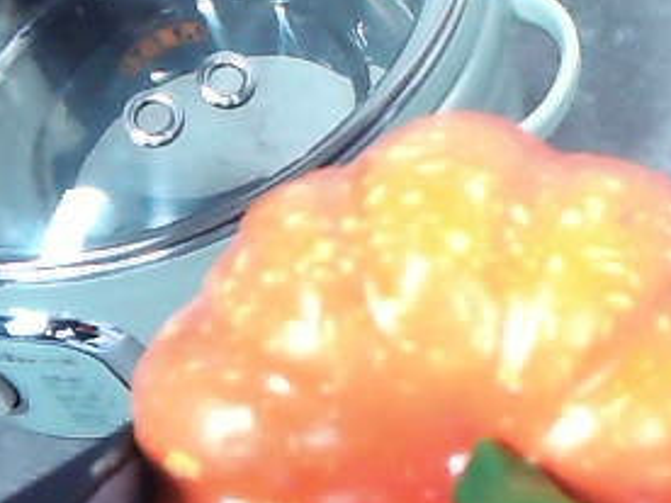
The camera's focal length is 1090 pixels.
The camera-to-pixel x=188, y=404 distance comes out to 11.1cm.
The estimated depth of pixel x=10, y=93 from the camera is 46.9cm.
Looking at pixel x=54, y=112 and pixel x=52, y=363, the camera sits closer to pixel x=52, y=363.
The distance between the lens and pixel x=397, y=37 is 45.9cm.
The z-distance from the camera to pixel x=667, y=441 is 10.2cm.
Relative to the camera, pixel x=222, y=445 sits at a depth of 10.8cm.
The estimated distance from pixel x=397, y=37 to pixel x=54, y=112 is 14.6cm.
